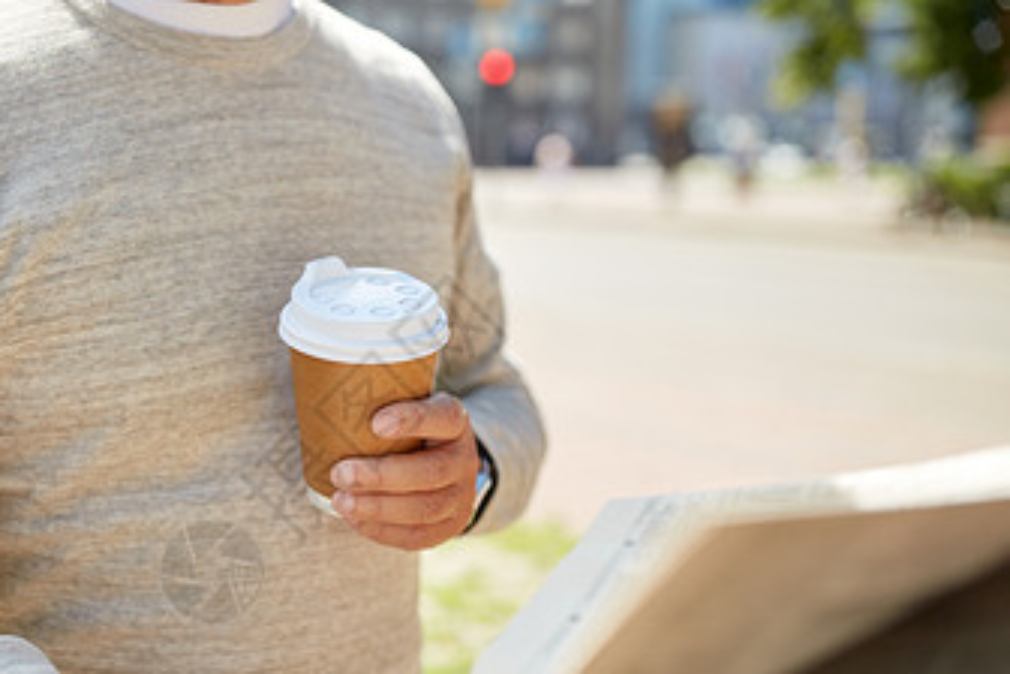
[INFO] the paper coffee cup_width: 83 millimeters.
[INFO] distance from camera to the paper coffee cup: 1007 millimeters.
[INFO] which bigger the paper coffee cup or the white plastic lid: The paper coffee cup.
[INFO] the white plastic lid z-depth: 1015 millimeters.
